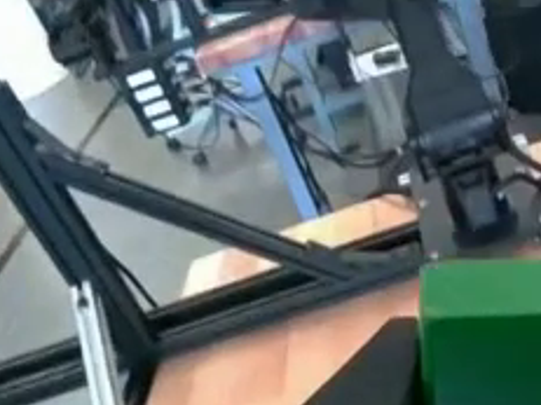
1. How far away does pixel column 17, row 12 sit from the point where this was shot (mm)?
5109mm
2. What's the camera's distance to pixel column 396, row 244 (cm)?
74.7cm
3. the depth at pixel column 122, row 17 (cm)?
212.8cm
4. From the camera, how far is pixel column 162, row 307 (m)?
0.808m
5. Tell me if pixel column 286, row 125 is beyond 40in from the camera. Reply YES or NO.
YES
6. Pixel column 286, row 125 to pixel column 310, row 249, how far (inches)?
52.3in
